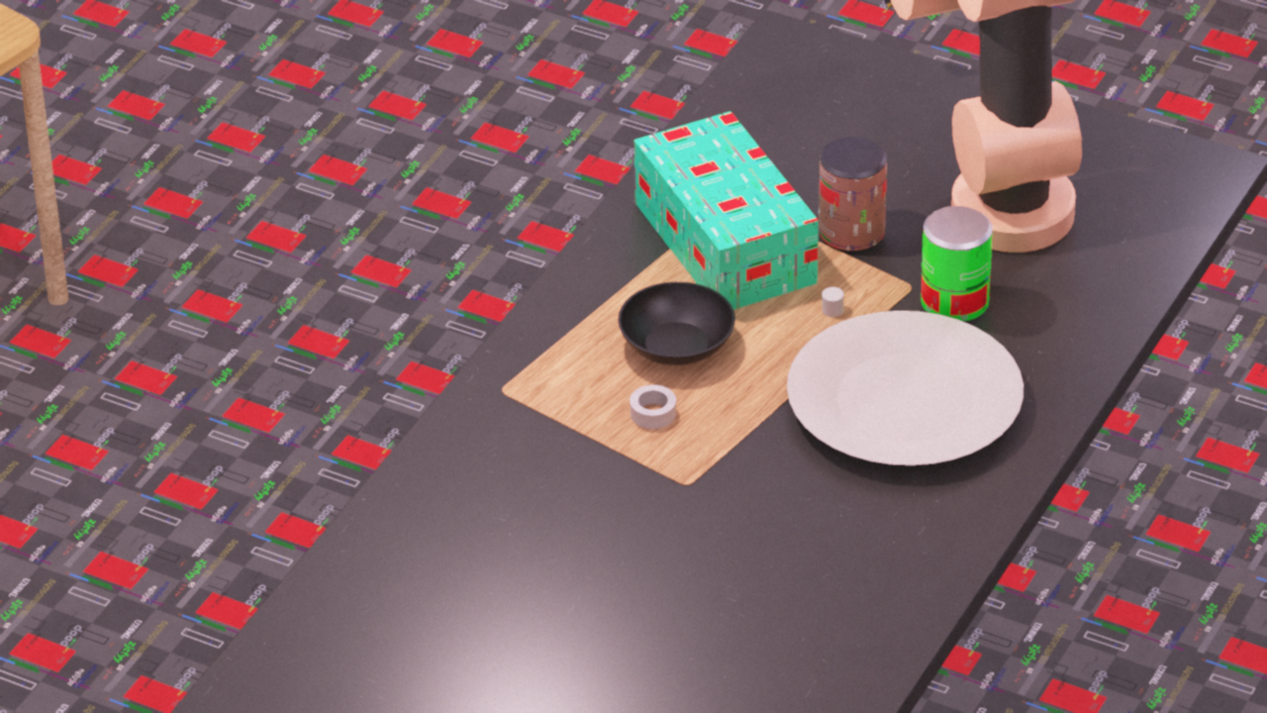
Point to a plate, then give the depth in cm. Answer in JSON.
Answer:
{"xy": [905, 387], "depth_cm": 481.5}

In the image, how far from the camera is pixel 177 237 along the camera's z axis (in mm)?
6394

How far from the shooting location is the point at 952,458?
15.429 ft

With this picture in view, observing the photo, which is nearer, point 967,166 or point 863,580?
point 863,580

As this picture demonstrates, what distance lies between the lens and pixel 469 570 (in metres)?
4.615

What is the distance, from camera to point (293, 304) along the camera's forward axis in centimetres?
627.6

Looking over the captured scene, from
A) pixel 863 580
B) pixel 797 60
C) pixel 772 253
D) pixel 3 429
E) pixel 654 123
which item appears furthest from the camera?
pixel 654 123

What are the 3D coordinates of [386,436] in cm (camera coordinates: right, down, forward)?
(-33.2, 10.7, 606.2)

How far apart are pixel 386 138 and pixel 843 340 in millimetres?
1825

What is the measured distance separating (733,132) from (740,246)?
197 millimetres

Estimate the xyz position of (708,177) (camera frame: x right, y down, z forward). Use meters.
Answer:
(0.082, -0.196, 4.956)

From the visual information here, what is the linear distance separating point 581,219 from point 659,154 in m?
1.428

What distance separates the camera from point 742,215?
4905 millimetres

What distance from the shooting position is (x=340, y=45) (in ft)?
22.107

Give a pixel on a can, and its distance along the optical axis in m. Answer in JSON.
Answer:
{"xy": [956, 262], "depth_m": 4.845}

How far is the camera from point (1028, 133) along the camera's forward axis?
492.3 cm

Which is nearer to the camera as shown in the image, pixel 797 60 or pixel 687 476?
pixel 687 476

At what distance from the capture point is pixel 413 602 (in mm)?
4580

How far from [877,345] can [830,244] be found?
0.594 feet
